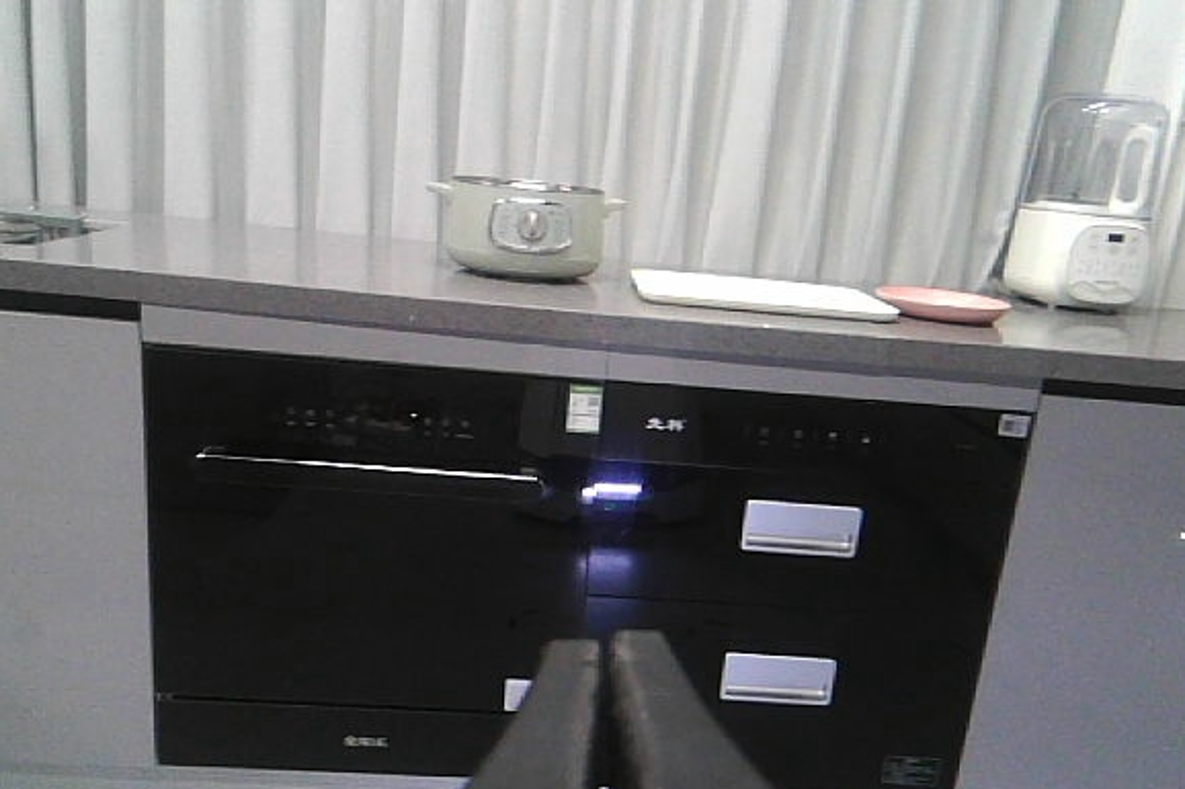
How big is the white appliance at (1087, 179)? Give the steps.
Physical span ≈ 37.1 cm
Endpoints: (1072, 307), (1098, 97)
Span in pixels = √((1098 − 1072)² + (307 − 97)²) = 212 px
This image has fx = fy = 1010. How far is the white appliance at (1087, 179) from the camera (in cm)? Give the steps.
Distance = focal length × physical span ÷ span in pixels = 1010 × 37.1 ÷ 212 = 176.8 cm
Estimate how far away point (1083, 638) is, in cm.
149.2
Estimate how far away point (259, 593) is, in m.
1.397
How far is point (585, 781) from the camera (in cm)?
8.5
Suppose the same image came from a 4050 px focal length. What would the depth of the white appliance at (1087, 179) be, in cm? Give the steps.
Distance = focal length × physical span ÷ span in pixels = 4050 × 37.1 ÷ 212 = 708.8 cm
